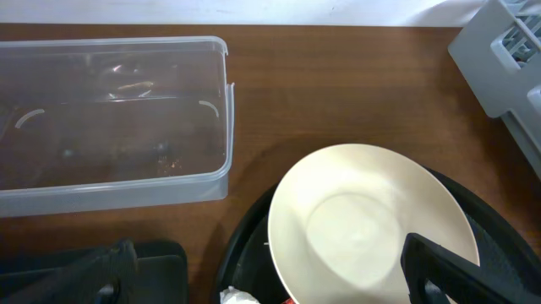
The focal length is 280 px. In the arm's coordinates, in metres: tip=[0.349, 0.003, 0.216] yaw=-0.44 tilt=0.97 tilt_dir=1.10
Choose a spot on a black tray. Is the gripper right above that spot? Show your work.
Black tray: at (510, 260)
Spot straight below the gripper: (262, 289)
Error right in the image ≈ 0.286 m
Error up in the image ≈ 0.031 m
Image right, in the arm's axes = (cos(yaw), sin(yaw)) = (cos(-0.44), sin(-0.44)) = (0.905, -0.426)
Image up, in the arm's axes = (-sin(yaw), cos(yaw)) = (0.426, 0.905)
Move = error right * image right + error up * image up = 0.286 * (0.905, -0.426) + 0.031 * (0.426, 0.905) = (0.272, -0.094) m
Goal = tip + move = (0.349, 0.003) + (0.272, -0.094) = (0.621, -0.091) m
Length of the move = sqrt(0.272^2 + (-0.094)^2) = 0.288 m
Lined up (within 0.02 m)? 0.288 >= 0.02, so no
